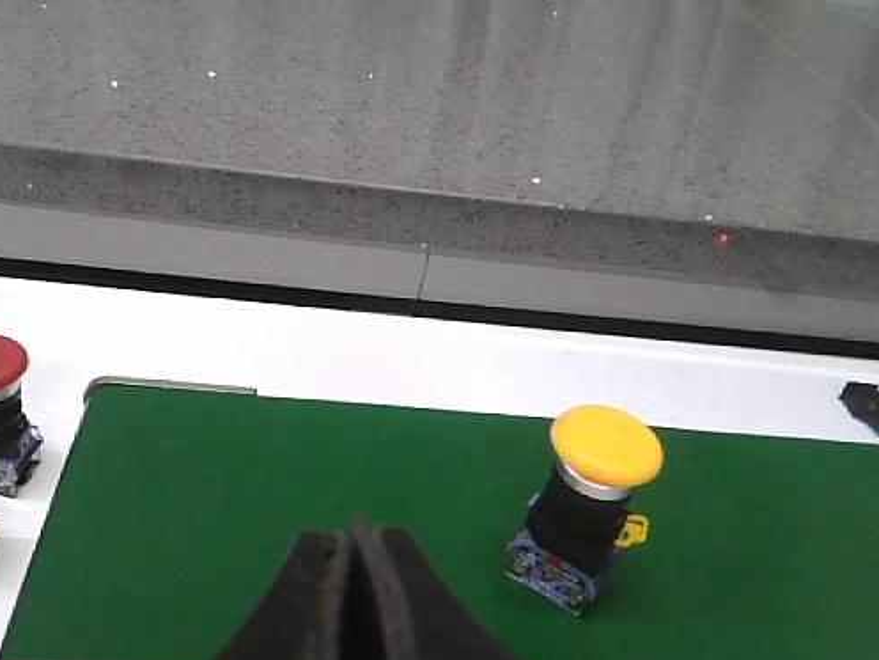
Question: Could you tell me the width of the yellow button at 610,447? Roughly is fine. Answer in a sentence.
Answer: My estimate is 4cm.

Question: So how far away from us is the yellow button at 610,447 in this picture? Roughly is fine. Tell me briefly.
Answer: 30cm or so.

